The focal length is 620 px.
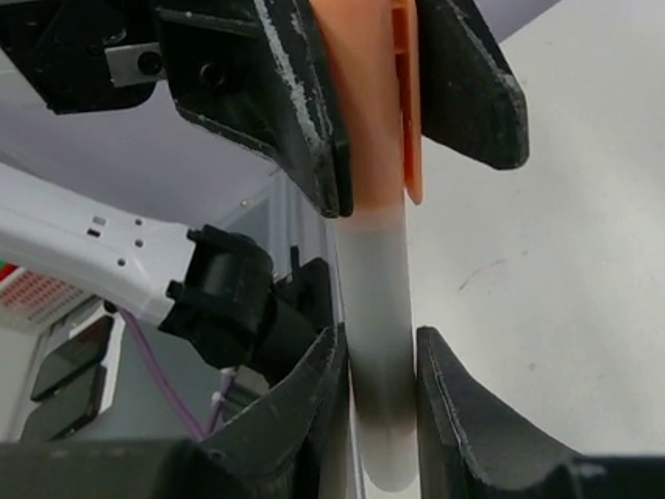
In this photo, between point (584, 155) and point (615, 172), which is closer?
point (615, 172)

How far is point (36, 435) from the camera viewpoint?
0.788 m

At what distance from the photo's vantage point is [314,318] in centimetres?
55.9

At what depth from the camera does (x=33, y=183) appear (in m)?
0.426

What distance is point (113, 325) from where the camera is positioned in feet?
2.693

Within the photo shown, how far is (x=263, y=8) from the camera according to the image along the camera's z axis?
93 mm

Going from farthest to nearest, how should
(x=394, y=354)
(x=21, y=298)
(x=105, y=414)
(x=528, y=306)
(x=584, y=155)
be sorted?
(x=21, y=298), (x=105, y=414), (x=584, y=155), (x=528, y=306), (x=394, y=354)

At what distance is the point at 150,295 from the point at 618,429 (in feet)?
1.017

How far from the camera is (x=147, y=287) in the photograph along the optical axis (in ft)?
1.410

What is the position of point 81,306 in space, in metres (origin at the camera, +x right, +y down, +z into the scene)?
(-0.366, 0.083, 0.938)

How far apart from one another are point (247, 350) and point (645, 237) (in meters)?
0.294

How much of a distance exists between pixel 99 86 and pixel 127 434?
518 millimetres

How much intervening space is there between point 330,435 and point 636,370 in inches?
12.86

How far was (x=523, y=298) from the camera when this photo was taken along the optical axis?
433mm

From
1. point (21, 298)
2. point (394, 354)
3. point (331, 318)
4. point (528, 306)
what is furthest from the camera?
point (21, 298)

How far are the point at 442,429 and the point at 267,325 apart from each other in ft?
1.364

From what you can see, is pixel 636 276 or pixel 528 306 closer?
pixel 636 276

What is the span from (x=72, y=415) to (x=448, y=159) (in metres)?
0.528

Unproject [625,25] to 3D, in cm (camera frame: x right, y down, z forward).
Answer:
(25.4, -19.5, 50.5)

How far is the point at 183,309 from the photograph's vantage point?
438 mm

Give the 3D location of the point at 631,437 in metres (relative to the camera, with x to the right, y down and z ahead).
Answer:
(0.169, 0.106, 0.333)

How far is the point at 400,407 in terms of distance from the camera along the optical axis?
13.2 centimetres

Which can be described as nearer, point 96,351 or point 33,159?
point 33,159
